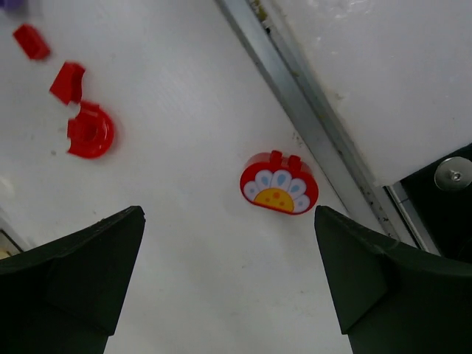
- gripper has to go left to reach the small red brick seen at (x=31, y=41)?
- Yes
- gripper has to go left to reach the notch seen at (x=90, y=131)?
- Yes
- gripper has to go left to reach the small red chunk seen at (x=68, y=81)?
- Yes
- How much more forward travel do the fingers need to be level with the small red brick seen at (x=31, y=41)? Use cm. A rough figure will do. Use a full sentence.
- The approach depth from the fingertips to the small red brick seen at (x=31, y=41) is about 16 centimetres.
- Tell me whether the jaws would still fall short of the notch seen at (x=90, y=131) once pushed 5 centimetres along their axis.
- Yes
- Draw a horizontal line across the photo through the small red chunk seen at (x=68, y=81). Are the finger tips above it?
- No.
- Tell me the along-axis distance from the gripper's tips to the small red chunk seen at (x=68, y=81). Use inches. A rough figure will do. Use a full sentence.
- Looking down the gripper's axis, the fingertips are behind the small red chunk seen at (x=68, y=81) by 5 inches.
